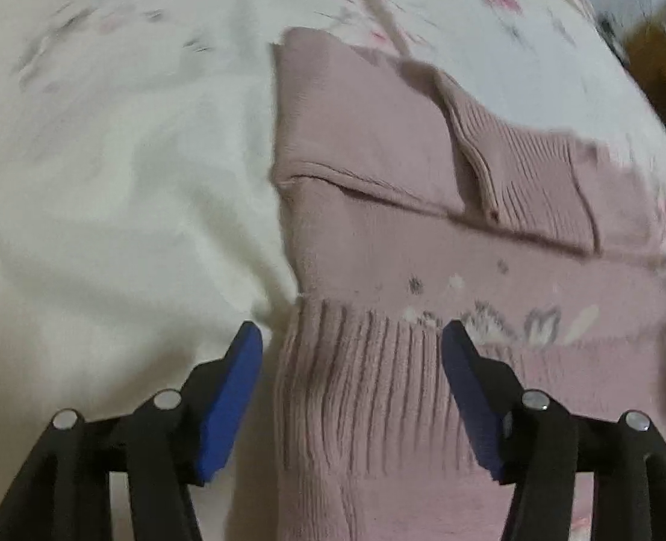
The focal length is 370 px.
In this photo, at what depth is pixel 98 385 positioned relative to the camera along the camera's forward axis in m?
0.131

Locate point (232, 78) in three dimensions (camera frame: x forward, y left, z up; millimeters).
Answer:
(237, 76, 138)

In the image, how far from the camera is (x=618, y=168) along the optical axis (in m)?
0.392

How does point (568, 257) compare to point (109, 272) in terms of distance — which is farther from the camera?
point (568, 257)

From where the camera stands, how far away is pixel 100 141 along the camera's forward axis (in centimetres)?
17.6

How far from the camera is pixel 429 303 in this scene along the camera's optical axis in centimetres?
20.8

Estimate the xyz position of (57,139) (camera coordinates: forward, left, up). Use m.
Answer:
(0.165, 0.166, 0.073)

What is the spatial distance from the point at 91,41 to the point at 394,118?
0.258 meters

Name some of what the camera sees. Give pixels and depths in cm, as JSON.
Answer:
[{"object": "white floral bedspread", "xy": [79, 180], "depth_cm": 16.2}, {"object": "small dusty-pink knit sweater", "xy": [410, 229], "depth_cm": 23.1}]

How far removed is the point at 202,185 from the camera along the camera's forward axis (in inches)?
7.51

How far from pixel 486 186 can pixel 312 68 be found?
0.548 ft

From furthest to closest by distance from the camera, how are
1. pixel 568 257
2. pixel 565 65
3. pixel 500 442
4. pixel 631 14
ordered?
pixel 631 14
pixel 565 65
pixel 568 257
pixel 500 442

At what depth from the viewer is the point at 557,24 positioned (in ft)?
2.042

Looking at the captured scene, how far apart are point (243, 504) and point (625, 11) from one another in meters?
2.562

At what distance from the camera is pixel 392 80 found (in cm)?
29.7

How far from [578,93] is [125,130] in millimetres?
634

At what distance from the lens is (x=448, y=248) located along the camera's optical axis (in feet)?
0.773

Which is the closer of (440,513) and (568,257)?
(440,513)
